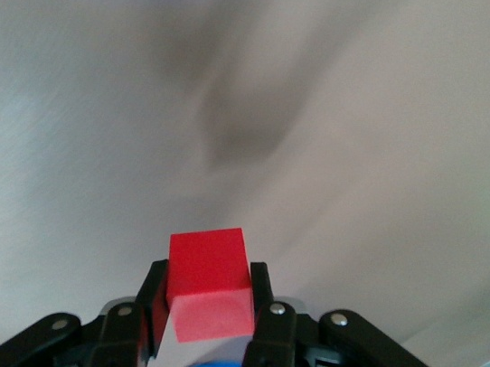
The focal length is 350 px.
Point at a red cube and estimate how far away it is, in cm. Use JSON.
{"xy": [209, 289], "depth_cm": 13.8}
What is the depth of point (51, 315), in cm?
11.0
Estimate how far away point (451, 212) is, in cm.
31.1
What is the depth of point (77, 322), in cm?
10.9
